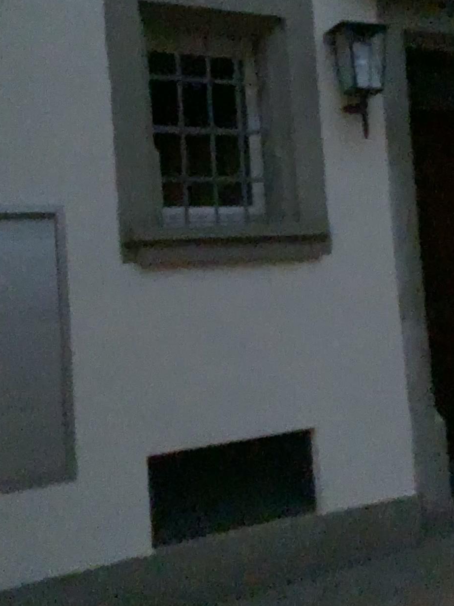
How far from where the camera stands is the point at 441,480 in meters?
3.80

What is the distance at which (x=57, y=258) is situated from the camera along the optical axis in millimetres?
2961

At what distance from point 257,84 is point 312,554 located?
2.09 meters

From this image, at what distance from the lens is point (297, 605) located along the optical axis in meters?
3.12

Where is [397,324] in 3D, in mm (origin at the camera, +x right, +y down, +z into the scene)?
(799, 101, 3680)

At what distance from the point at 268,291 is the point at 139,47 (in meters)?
1.17

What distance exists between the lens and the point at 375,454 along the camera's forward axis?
11.8 ft

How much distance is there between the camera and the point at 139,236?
10.1 ft

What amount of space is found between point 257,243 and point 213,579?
4.46 ft

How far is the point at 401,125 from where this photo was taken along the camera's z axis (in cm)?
367

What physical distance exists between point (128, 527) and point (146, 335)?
28.7 inches

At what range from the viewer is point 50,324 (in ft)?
9.68

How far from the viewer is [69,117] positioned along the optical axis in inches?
118

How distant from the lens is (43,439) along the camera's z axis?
294 cm

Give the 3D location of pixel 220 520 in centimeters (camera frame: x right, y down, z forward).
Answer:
(-3, 91, 340)

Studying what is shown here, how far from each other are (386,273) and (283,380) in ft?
2.43

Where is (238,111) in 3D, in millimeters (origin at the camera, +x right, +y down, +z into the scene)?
(55, -906, 3626)
